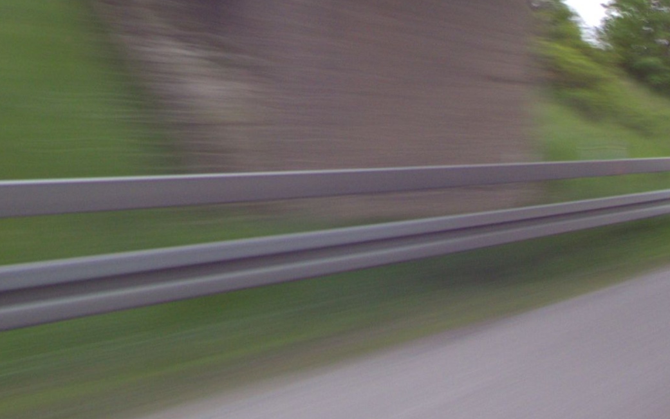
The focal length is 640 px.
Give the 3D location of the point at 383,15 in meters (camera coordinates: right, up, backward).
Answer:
(0.67, 2.58, -8.61)

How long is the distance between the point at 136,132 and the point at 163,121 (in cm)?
149

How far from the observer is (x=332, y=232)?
7750 mm

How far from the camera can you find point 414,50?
9.08m

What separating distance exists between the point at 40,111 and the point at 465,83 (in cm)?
607

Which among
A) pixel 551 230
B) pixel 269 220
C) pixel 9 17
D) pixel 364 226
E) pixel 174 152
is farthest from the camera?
pixel 9 17

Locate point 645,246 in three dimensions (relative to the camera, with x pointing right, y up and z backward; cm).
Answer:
(408, -46, -846)

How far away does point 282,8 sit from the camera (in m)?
7.84

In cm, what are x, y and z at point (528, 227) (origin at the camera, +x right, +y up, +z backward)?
(190, -17, -632)

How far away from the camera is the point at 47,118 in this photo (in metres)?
7.68

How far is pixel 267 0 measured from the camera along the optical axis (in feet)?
26.8

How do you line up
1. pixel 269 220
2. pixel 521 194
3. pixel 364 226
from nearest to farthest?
1. pixel 269 220
2. pixel 364 226
3. pixel 521 194

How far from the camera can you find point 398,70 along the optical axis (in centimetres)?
890

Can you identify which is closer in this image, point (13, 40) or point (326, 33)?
point (326, 33)

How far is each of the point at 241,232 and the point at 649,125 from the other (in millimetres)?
16647

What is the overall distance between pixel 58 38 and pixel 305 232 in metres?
5.22

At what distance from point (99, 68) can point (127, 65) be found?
1212 mm

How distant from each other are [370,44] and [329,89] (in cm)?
95

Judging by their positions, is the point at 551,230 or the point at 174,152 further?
the point at 174,152

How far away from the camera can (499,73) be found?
34.1ft

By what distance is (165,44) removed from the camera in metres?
11.8

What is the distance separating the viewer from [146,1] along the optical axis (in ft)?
44.3

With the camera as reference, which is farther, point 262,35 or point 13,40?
point 13,40
